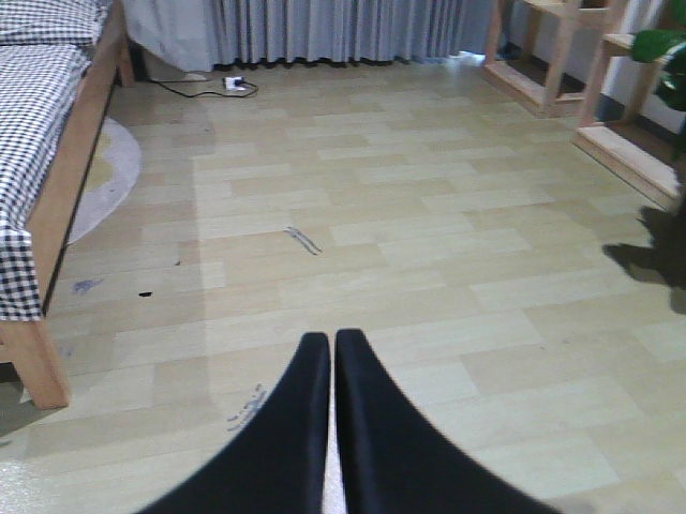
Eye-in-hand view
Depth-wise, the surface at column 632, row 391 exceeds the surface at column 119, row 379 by 24 cm.
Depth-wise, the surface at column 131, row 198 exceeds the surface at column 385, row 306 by 36 cm.
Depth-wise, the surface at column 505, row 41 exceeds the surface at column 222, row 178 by 158 cm.
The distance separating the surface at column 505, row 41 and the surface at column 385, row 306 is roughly 266 cm.
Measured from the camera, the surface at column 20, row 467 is 106 cm away.
